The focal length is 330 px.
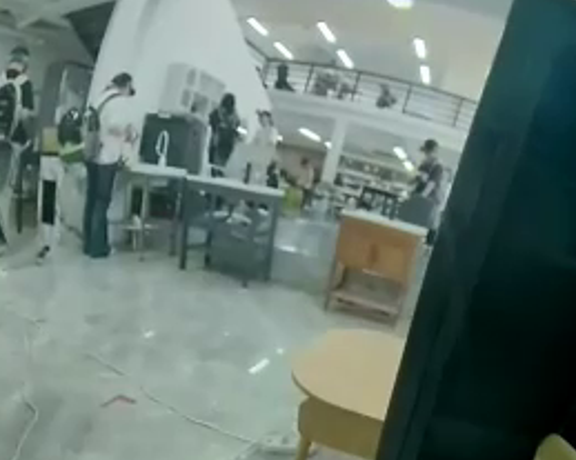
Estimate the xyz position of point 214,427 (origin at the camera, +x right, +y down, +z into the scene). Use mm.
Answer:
(-319, 685, 1166)

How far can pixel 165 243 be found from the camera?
11.809 ft

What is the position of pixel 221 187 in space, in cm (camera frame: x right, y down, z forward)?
(-53.9, -34.4, 302.3)

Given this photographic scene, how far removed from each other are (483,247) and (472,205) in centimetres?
2.9

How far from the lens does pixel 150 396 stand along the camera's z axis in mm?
1333

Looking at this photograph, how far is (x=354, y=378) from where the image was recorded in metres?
0.787

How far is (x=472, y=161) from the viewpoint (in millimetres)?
197

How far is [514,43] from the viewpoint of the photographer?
0.184 m

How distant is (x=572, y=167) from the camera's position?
7.28 inches

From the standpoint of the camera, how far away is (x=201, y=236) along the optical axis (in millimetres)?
3385

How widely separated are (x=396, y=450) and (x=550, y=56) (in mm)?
308

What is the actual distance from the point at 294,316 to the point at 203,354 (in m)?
0.764

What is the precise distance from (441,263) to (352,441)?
63.6 cm

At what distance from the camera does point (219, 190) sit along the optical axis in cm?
305.3

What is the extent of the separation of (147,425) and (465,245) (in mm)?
1338

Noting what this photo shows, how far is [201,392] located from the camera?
1.390 metres

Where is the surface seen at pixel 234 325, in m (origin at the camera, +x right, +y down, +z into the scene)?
(-0.340, 0.551, 2.097)
